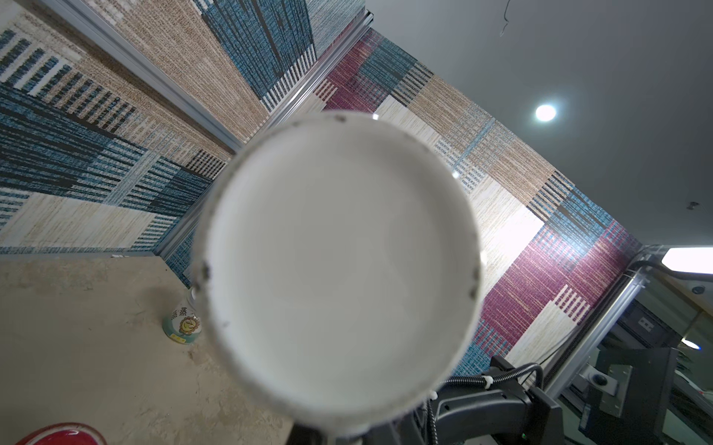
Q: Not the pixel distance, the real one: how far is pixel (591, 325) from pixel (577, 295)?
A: Looks like 6.9 cm.
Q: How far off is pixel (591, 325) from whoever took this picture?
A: Roughly 64.5 cm.
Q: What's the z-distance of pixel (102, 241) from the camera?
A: The camera is 58.8 cm from pixel (102, 241).
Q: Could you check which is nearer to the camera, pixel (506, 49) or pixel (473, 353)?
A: pixel (473, 353)
